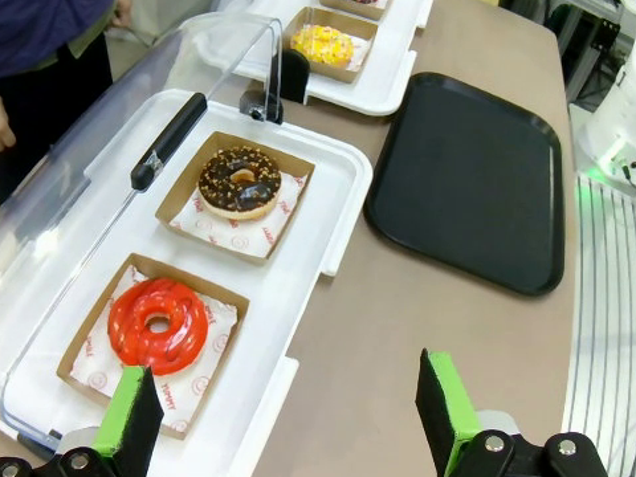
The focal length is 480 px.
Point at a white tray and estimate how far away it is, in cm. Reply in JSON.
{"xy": [375, 93], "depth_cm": 66.7}
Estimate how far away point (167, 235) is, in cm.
52.1
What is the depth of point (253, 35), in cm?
43.9
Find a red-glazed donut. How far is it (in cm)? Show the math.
Position in the image: (168, 350)
Endpoints: (109, 326), (207, 326)
Span in pixels = 207 - 109 = 98 px
True span ≈ 9.1 cm
Distance = focal length * true span / span in pixels = 480 * 9.1 / 98 = 44.6 cm
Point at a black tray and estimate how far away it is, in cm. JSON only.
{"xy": [467, 188], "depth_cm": 57.7}
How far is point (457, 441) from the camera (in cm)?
9.5
